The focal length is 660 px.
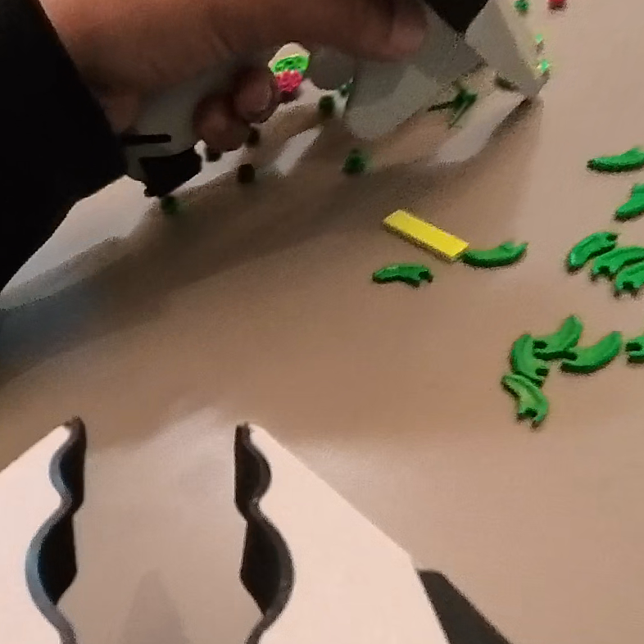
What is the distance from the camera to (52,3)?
0.731 feet

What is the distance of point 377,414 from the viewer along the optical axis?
210 mm

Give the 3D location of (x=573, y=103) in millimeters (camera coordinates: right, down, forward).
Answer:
(88, -75, 310)

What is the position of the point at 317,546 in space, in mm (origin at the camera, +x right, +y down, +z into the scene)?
(-1, 33, 94)

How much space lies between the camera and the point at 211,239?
278 mm

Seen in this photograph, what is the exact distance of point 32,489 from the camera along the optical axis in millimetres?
97

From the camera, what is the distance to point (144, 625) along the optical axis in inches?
6.37

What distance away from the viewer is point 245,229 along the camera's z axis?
0.918ft

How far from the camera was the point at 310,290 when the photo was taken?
25.2 centimetres

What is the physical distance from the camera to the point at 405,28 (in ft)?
0.853

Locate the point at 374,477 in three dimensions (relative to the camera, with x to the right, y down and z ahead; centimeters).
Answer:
(1.4, 4.6, 19.3)

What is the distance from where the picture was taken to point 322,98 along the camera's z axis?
1.079ft
